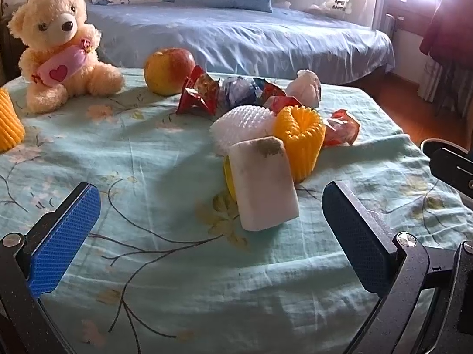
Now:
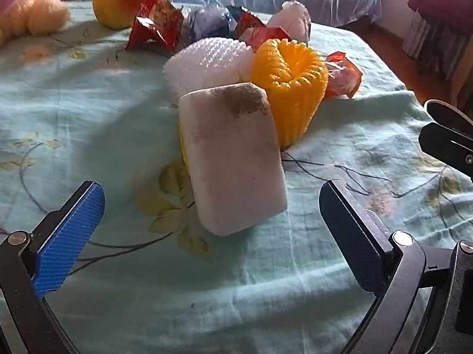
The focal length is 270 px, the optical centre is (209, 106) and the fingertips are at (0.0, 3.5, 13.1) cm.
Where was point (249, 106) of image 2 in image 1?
[273, 150]
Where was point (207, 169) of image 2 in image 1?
[248, 190]
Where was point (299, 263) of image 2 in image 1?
[309, 253]
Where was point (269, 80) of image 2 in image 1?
[285, 134]
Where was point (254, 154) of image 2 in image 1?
[277, 181]
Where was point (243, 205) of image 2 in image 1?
[270, 213]
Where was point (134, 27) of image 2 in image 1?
[182, 96]
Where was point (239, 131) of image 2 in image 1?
[267, 166]
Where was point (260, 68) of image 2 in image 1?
[279, 127]
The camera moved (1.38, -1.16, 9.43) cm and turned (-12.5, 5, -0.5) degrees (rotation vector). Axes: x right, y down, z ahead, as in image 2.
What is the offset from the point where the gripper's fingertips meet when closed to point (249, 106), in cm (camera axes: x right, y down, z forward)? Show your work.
Match in image 1: (273, 150)
Lens distortion: too large to triangulate
Depth by eye ≈ 14.4 cm
Right of the camera = (x - centre x) · depth / focal length = (249 - 209) · 14.4 / 270 = 2.1 cm
Down from the camera = (y - centre y) · depth / focal length = (106 - 106) · 14.4 / 270 = 0.0 cm
Offset = (right, down, depth) - fingertips = (2.1, 0.0, 14.4) - (0.0, 3.5, 13.1) = (2.1, -3.5, 1.3) cm
Is that point where the fingertips would close? no
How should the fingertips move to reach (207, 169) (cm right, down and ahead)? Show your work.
Match in image 1: (248, 190)
Lens distortion: too large to triangulate
Depth by eye ≈ 13.3 cm
Right of the camera = (x - centre x) · depth / focal length = (207 - 209) · 13.3 / 270 = -0.1 cm
Down from the camera = (y - centre y) · depth / focal length = (169 - 106) · 13.3 / 270 = 3.1 cm
Offset = (right, down, depth) - fingertips = (-0.1, 3.1, 13.3) - (0.0, 3.5, 13.1) = (-0.1, -0.4, 0.2) cm
Is that point where the fingertips would close? yes
